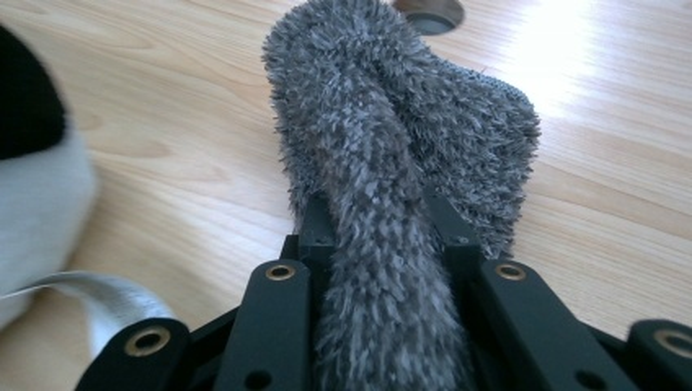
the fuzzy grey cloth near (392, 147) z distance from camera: 0.087m
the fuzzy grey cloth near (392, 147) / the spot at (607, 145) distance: 0.148m
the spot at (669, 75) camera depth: 0.195m
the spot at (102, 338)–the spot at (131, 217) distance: 0.056m
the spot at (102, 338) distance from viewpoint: 0.132m
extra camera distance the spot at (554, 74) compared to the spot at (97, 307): 0.061m
